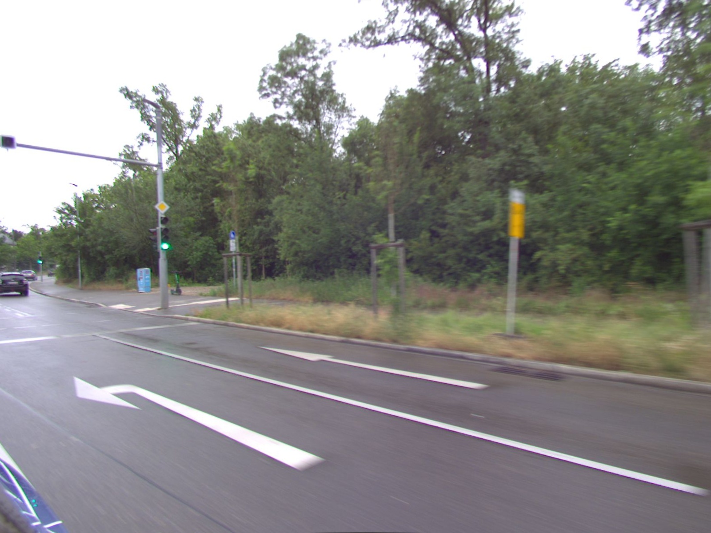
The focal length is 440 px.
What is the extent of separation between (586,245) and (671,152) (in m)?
3.58

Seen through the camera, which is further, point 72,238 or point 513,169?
point 72,238

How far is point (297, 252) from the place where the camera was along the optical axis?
2186cm

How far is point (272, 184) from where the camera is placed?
104 feet

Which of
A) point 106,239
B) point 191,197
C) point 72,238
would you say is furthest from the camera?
point 191,197

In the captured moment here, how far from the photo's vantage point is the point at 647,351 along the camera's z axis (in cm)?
621

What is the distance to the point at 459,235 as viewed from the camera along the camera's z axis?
16.9 m

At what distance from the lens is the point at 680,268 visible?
1199 cm

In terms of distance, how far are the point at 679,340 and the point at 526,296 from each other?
23.3 ft

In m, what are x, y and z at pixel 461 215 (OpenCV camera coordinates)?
(3.80, -1.77, 15.74)

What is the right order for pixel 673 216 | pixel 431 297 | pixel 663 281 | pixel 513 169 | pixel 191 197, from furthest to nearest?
pixel 191 197 > pixel 513 169 > pixel 431 297 > pixel 663 281 > pixel 673 216

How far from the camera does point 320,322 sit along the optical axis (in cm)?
1069

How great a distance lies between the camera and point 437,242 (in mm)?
18242

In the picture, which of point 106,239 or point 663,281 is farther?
point 106,239

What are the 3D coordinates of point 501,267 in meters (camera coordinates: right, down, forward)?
(5.01, 0.03, 15.07)

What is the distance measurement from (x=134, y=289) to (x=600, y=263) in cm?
2845

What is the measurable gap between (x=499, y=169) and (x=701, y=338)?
431 inches

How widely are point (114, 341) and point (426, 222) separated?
37.9ft

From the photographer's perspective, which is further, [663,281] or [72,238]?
[72,238]

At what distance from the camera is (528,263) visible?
1484cm

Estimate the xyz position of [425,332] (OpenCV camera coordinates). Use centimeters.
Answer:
(134, 123, 843)

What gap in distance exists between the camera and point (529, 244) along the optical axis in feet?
50.0

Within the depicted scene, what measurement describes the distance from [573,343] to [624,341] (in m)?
0.70
